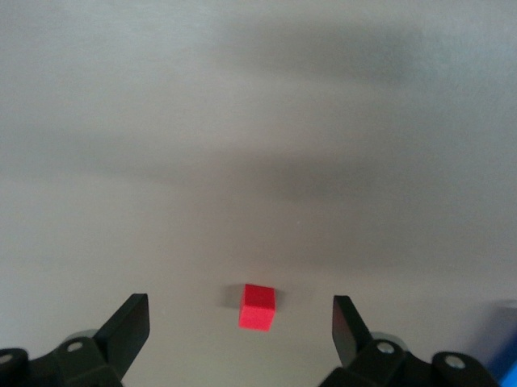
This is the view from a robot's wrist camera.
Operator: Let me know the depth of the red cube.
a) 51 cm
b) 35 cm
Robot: b) 35 cm
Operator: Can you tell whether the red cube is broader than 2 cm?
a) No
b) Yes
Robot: b) Yes
